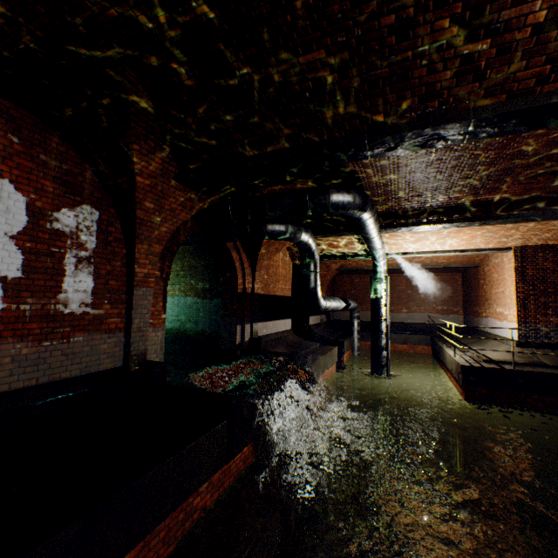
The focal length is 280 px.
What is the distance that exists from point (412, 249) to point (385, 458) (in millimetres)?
9211

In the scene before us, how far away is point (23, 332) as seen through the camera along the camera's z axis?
4.04 metres

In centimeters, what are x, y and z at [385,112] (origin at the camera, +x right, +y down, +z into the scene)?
(139, -216, 364)

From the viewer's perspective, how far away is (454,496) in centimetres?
957

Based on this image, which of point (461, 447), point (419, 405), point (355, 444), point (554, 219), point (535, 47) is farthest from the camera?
point (419, 405)

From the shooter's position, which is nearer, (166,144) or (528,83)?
(528,83)

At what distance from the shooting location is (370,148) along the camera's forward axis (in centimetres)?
413

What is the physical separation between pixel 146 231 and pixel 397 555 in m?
10.9

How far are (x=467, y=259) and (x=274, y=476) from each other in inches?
611

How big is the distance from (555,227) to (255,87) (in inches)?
452

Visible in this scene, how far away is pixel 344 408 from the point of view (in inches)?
597

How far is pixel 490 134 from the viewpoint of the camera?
3738 millimetres

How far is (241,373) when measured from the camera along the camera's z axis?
27.6ft

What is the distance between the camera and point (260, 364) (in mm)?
9008

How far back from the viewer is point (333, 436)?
12.5 meters

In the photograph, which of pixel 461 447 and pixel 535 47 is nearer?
pixel 535 47

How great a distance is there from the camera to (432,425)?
15.3 meters

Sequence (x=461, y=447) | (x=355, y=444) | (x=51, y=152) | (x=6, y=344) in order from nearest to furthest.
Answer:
1. (x=6, y=344)
2. (x=51, y=152)
3. (x=461, y=447)
4. (x=355, y=444)

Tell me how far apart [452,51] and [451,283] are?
68.7 feet

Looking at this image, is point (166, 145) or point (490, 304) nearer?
point (166, 145)

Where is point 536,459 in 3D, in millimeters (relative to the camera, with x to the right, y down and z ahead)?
(8015, 5628, 8680)

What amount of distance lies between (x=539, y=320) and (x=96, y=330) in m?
14.4

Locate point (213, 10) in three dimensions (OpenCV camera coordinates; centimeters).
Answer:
(-63, -257, 268)
